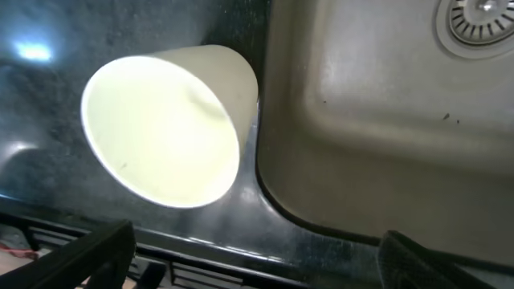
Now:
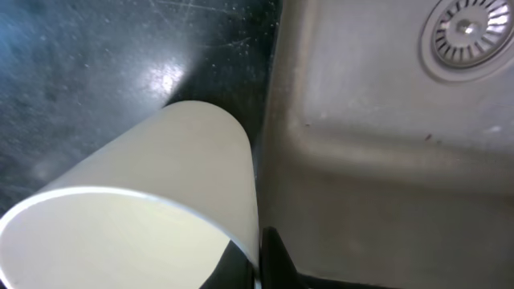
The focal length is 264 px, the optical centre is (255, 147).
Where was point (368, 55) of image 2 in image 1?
[381, 33]
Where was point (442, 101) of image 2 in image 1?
[459, 79]
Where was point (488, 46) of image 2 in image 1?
[509, 23]
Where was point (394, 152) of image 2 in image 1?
[410, 130]
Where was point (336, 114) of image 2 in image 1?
[352, 91]
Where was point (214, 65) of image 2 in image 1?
[225, 11]
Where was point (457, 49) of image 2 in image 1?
[476, 27]
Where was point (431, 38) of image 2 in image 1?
[446, 15]
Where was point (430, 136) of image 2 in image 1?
[448, 115]
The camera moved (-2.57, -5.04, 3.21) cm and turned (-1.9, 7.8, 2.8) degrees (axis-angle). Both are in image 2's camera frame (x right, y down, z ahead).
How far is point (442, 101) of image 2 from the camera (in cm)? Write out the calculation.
Match in image 1: (459, 79)
Lens distortion: small
With the camera's turn undone = (459, 79) rotated by (1.9, -7.8, -2.8) degrees = (405, 68)
Disparity in x = 405 - 442 = -37 px
Pixels from centre = 405 - 255 = 150 px
Depth = (focal length × move right - pixels from centre × move ahead) / disparity = (264 × (-2.57) - 150 × 3.21) / (-37) = (-678.48 - 481.5) / (-37) = -1159.98 / (-37) = 31.4 cm
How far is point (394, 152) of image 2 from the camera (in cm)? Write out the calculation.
Match in image 1: (410, 130)
Lens distortion: small
With the camera's turn undone = (410, 130) rotated by (1.9, -7.8, -2.8) degrees = (364, 116)
Disparity in y = 116 - 152 = -36 px
Pixels from centre = 116 - 147 = -31 px
Depth = (focal length × move down - pixels from centre × move ahead) / disparity = (264 × (-5.04) - (-31) × 3.21) / (-36) = (-1330.56 - (-99.51)) / (-36) = -1231.05 / (-36) = 34.2 cm
